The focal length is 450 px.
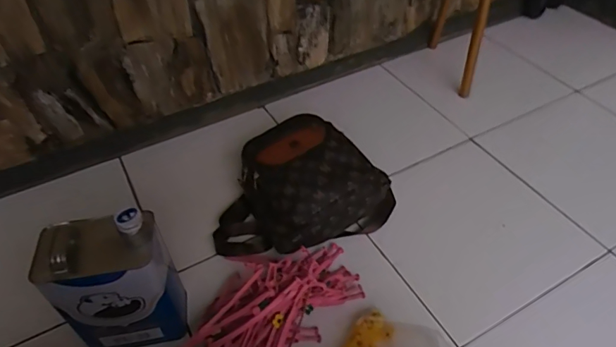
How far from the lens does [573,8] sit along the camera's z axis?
5.049ft

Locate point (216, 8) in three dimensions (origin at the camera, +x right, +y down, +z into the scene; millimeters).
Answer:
(-202, -363, 1001)

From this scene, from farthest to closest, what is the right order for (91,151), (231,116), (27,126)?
(231,116) > (91,151) > (27,126)

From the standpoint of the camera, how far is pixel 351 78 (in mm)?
1276

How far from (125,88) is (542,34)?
1227 mm

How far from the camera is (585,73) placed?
130.1 cm

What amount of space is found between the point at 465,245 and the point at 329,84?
572mm

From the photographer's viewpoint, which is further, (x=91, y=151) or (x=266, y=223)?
(x=91, y=151)

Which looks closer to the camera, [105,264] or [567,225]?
[105,264]

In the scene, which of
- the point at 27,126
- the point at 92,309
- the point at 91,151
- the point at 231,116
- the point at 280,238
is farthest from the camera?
the point at 231,116

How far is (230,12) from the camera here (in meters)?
1.024

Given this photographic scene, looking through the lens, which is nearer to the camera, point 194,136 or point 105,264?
point 105,264

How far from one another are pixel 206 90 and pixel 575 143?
95.3 cm

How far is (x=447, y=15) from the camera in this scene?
4.416 ft

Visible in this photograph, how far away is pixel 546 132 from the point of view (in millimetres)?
1188

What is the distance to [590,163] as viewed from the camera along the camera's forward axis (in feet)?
3.843

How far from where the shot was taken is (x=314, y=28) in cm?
116.6

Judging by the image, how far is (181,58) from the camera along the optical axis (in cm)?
104.3

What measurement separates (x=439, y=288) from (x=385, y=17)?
0.750 meters

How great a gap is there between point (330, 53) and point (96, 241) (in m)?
0.801

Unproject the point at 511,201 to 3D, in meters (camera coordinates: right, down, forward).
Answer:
(0.430, 0.059, 0.958)

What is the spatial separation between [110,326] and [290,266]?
31.4 centimetres

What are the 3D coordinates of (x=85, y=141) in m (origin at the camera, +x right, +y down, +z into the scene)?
(-0.507, -0.073, 1.034)
